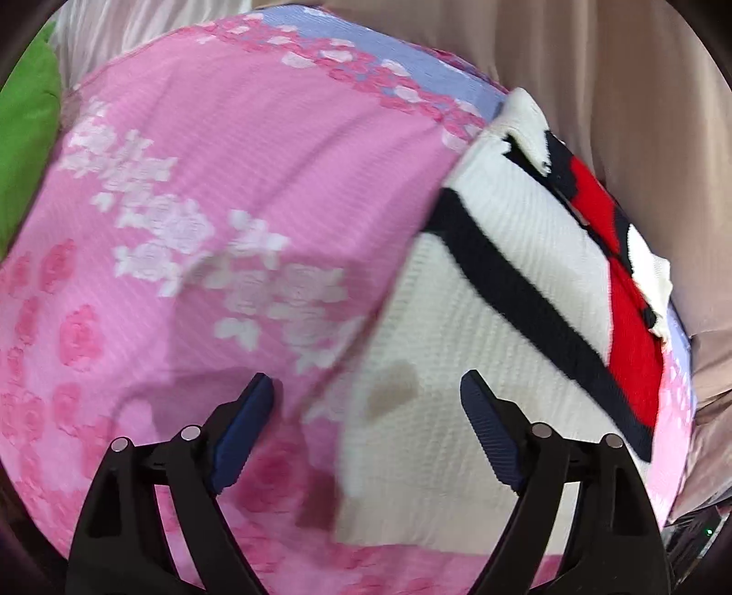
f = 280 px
> Looking at this photo, would you say the spot at (330, 521) is nearer to the camera than the spot at (231, 198)? (yes/no)
yes
> Need depth of the spot at (372, 385) from the camera. Reply in plain English.
The photo places the spot at (372, 385) at a depth of 118 mm.
> How far into the scene is the spot at (314, 274), counting from the camera? Reply in plain English.
The camera depth at the spot at (314, 274) is 129 mm.
> What is the Euclidean distance between the spot at (410, 261) and the spot at (372, 385)? Reply in plain English.
The spot at (410, 261) and the spot at (372, 385) are 66 mm apart.
> The spot at (413, 411) is how far from the camera? Reply in plain English.
Judging by eye, the spot at (413, 411) is 119 mm from the camera.
> Which of the spot at (530, 88) and the spot at (410, 261) is the camera farther from? Reply in plain English.
Of the spot at (530, 88) and the spot at (410, 261), the more distant from the viewpoint is the spot at (530, 88).
